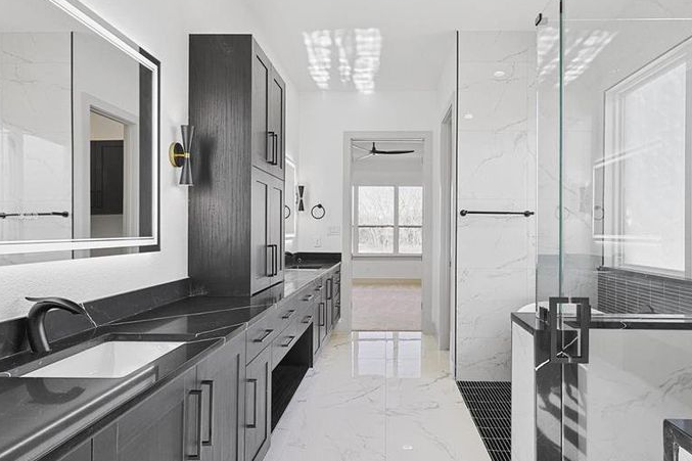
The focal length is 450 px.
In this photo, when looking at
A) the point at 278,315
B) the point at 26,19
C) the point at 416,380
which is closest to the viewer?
the point at 26,19

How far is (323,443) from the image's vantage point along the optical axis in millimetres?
2592

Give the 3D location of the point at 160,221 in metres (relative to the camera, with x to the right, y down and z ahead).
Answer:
(-0.88, -0.05, 2.24)

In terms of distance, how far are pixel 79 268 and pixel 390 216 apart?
8.78 m

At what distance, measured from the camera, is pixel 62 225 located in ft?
5.09

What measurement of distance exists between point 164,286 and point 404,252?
26.9 ft

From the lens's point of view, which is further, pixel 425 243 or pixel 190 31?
pixel 425 243

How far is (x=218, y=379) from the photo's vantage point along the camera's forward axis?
63.2 inches

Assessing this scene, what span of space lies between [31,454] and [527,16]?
385 centimetres

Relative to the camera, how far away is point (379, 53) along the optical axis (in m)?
4.17

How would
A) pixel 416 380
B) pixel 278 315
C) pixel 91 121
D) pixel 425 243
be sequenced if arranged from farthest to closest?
pixel 425 243 > pixel 416 380 > pixel 278 315 > pixel 91 121

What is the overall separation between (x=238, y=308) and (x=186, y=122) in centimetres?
110

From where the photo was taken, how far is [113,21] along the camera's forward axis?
186 cm

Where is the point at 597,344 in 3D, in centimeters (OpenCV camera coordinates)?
(73, 33, 123)

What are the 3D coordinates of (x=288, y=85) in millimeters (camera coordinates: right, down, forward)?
(-606, -1576, 4896)

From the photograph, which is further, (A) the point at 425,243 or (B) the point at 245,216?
(A) the point at 425,243

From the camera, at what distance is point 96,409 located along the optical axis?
0.91 meters

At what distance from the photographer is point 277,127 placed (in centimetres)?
316

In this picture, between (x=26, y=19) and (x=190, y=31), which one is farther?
(x=190, y=31)

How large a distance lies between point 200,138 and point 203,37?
0.57 meters

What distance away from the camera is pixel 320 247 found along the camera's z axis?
210 inches

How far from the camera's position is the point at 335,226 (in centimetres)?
529

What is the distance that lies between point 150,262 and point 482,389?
2630 millimetres
